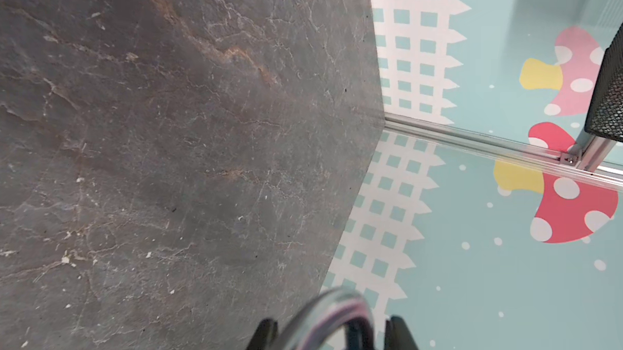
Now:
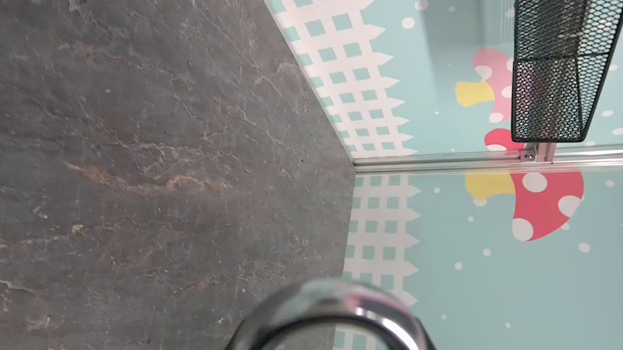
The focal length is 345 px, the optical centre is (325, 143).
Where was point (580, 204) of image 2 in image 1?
[608, 223]
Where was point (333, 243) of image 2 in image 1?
[348, 186]
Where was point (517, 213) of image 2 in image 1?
[539, 212]
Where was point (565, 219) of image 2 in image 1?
[588, 232]
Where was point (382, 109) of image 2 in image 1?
[435, 66]
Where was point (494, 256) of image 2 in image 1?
[504, 247]
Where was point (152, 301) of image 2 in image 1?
[185, 172]
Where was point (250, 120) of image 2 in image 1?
[313, 22]
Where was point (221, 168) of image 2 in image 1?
[277, 62]
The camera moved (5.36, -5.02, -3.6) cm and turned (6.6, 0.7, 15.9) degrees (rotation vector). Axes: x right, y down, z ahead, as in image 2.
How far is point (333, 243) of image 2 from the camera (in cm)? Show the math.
In image 1: (348, 186)
Lens distortion: small, but non-square pixels can throw off triangulation
Depth ≈ 72.5 cm
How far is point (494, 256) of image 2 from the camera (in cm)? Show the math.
In image 1: (504, 247)
Lens distortion: small, but non-square pixels can throw off triangulation
Depth ≈ 71.7 cm
